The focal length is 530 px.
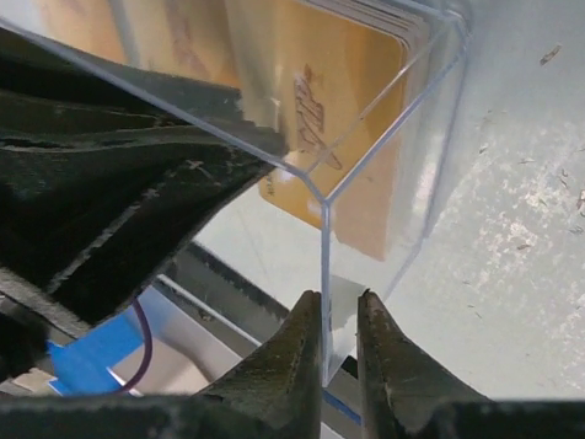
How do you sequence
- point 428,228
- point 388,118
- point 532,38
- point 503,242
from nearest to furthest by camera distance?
1. point 532,38
2. point 388,118
3. point 503,242
4. point 428,228

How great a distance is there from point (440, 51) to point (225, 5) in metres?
0.07

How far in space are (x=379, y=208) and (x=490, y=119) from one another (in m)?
0.05

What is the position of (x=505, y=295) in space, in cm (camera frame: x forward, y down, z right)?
(17.5, 2.6, 7.3)

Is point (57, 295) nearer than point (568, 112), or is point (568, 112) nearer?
point (568, 112)

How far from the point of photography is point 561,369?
0.18m

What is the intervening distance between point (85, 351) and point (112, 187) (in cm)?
49.9

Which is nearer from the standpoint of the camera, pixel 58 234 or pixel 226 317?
pixel 58 234

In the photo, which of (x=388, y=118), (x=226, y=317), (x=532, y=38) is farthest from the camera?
(x=226, y=317)

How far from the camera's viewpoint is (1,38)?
5.49 inches

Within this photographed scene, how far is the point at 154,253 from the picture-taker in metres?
0.17

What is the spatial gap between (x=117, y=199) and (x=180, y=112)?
3.0 cm

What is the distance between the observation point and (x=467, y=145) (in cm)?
14.4

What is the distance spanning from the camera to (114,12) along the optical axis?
218 millimetres

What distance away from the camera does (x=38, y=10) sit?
26.8 centimetres

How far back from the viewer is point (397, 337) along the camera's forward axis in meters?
0.10

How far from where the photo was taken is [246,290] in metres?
0.35

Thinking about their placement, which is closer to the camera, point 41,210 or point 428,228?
point 41,210

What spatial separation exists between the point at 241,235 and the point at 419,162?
14.8cm

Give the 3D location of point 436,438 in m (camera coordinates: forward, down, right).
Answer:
(0.035, 0.015, 0.010)

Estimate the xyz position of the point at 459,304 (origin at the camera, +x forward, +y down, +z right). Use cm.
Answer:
(19.5, 3.2, 6.4)

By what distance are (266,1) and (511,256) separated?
0.340 ft

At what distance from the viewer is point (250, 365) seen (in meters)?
0.09
